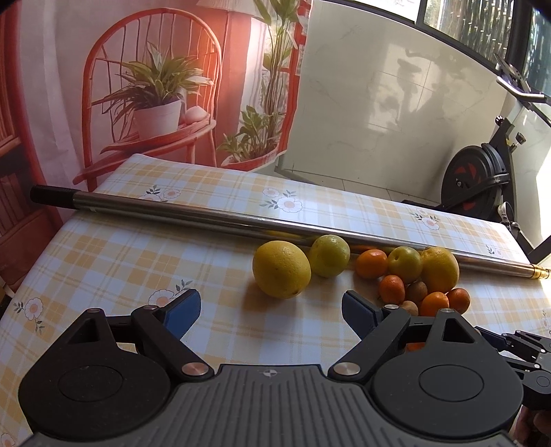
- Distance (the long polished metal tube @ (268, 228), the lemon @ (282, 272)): 8.6 centimeters
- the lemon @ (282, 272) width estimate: 5.5 centimeters
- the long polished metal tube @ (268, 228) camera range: 30.7 centimeters
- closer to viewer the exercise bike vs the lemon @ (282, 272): the lemon
